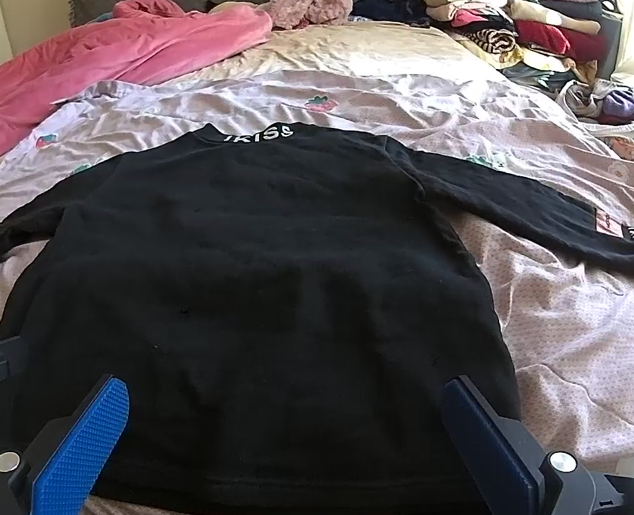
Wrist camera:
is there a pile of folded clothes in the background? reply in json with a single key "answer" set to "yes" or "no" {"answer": "yes"}
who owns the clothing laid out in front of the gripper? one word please unknown
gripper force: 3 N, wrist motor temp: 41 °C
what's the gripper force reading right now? the gripper force is reading 3 N.
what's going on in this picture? a dark long-sleeved top is spread out on a patterned sheet in front of a gripper, with more fabric and a pile of folded clothes in the background.
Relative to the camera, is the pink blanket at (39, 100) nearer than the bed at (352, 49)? yes
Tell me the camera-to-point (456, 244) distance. 316mm
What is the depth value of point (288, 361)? 247mm
